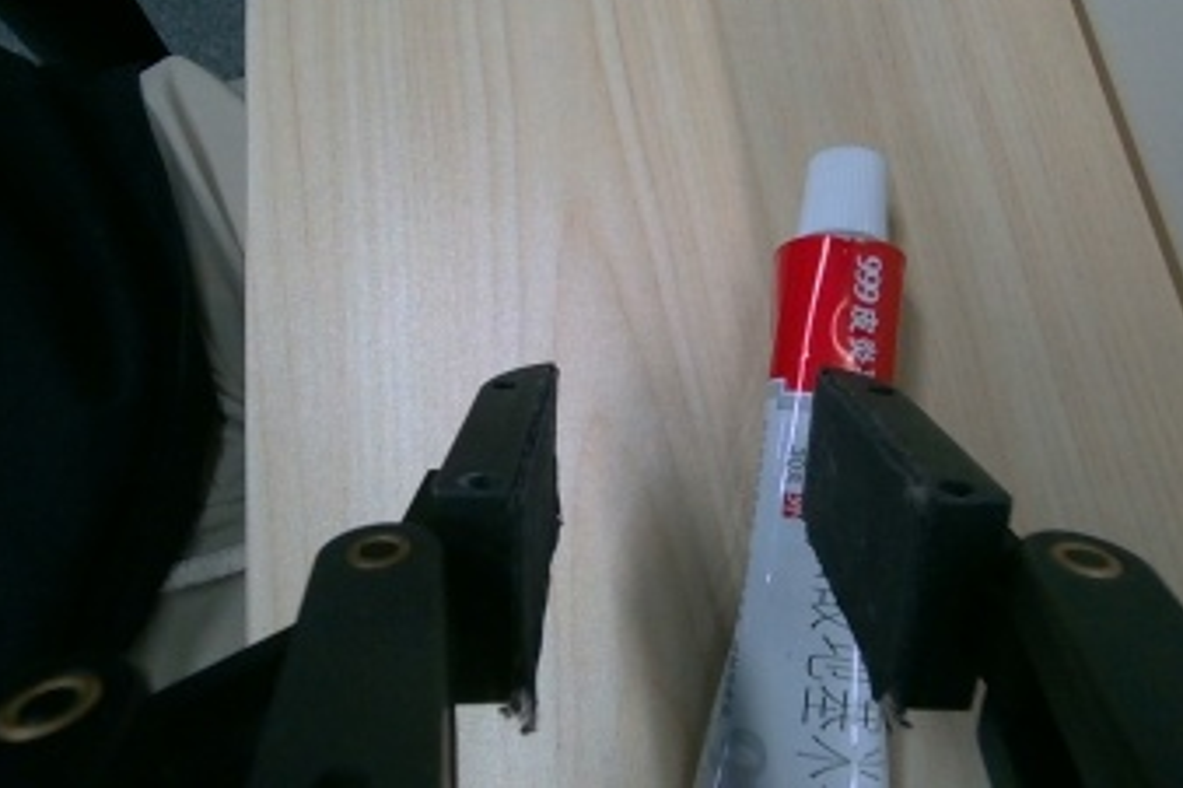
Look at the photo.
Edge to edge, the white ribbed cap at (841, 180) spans 0.013 m.
